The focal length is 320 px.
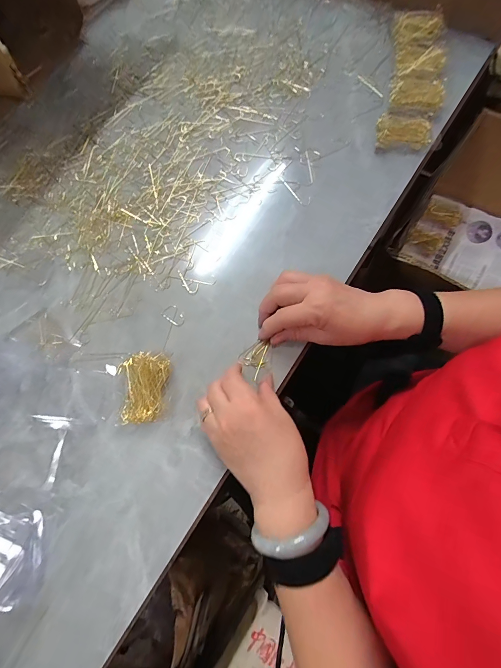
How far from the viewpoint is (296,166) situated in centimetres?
44.6

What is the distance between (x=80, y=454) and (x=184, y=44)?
0.638 metres

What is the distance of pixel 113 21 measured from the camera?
556 millimetres

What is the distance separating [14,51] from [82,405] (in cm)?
65.6

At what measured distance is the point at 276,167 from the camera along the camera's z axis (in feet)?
1.456

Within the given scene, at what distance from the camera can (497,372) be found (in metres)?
0.247

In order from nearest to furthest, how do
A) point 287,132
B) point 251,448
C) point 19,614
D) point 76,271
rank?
point 251,448 < point 19,614 < point 76,271 < point 287,132

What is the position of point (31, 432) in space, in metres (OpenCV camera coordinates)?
(-0.236, 0.105, 0.348)

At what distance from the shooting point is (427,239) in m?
0.699

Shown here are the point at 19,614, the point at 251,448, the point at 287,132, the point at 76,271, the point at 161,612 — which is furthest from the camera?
the point at 161,612

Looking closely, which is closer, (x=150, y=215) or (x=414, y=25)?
(x=150, y=215)

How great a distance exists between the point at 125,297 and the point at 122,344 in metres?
0.059

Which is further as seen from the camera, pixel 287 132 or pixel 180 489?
pixel 287 132

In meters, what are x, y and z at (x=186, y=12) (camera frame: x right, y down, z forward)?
(-0.110, -0.556, 0.560)

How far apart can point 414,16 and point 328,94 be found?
176 mm

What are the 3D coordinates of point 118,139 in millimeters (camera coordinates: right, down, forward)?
(-193, -283, 472)

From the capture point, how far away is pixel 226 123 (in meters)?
0.472

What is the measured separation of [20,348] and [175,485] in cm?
23.6

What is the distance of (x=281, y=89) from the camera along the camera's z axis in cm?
49.6

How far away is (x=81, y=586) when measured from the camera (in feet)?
1.012

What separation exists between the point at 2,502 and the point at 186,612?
15.99 inches

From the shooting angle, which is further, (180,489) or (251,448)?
(180,489)

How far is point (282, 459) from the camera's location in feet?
0.883
